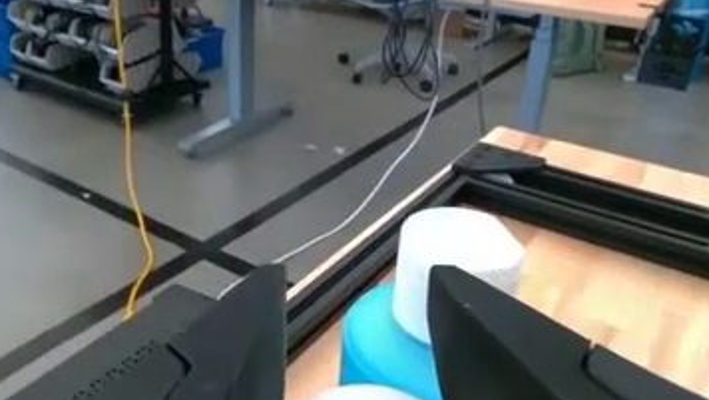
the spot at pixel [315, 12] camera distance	4.884 m.
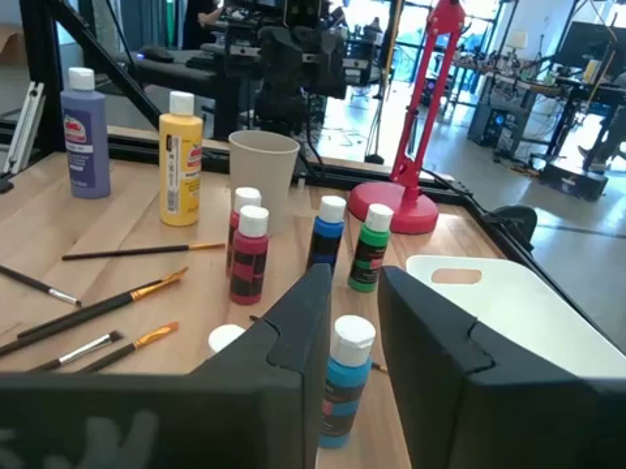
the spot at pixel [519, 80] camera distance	4.692 m.
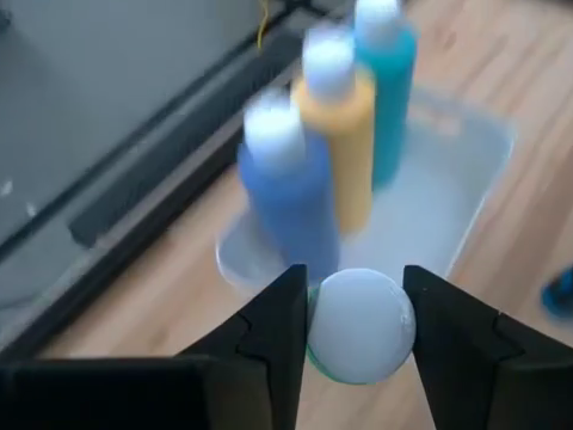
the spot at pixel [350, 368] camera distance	0.089 m.
